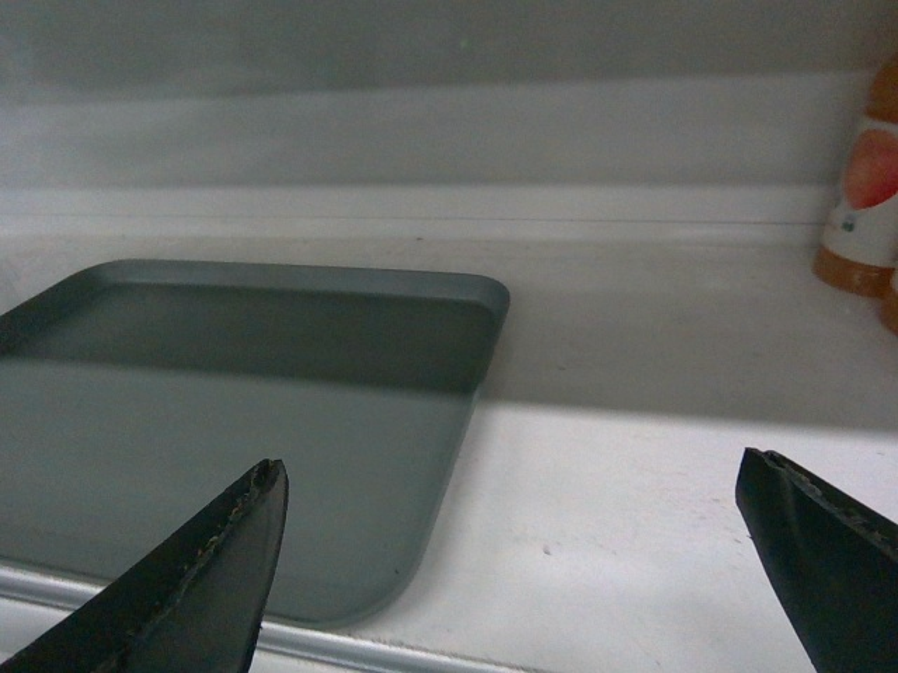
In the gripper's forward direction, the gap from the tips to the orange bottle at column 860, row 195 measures 0.27 metres.
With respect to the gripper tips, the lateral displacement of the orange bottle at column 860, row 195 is 0.24 metres right.
